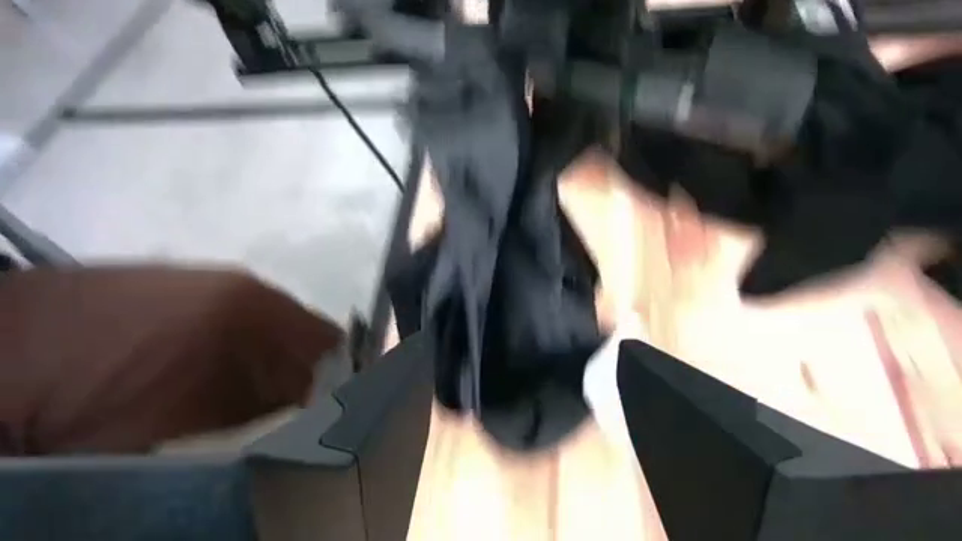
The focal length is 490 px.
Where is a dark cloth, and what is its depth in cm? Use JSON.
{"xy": [155, 353], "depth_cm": 60.9}
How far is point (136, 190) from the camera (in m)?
1.730
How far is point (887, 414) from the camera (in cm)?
32.2
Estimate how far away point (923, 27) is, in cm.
50.8
